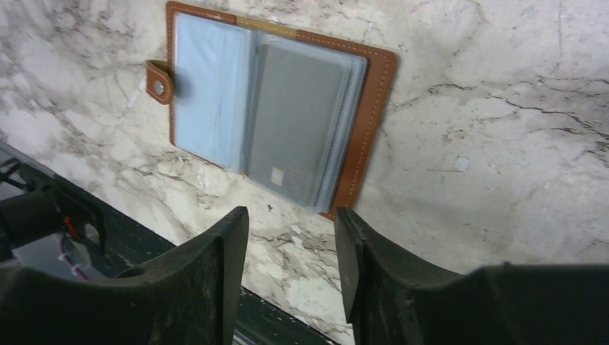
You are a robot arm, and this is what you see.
Measure the width of the card holder at [273, 90] from the image. -> 0.096 m
The grey credit card at [301, 79] — real length? -> 0.086 m
How far from the camera would you say the card holder at [273, 90] is? -> 0.180 m
how far away is the grey credit card at [301, 79] from the camera in this shot -> 0.170 m
